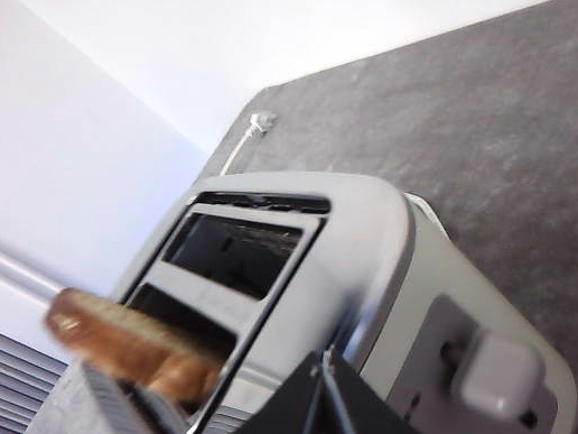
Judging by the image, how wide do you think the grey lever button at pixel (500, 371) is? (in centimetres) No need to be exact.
The width across the grey lever button at pixel (500, 371) works out to 3 cm.
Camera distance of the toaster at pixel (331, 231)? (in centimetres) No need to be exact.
From the viewpoint of this photo, the toaster at pixel (331, 231) is 20 cm away.
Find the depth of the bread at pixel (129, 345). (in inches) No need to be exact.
Looking through the camera, the bread at pixel (129, 345) is about 9 in away.
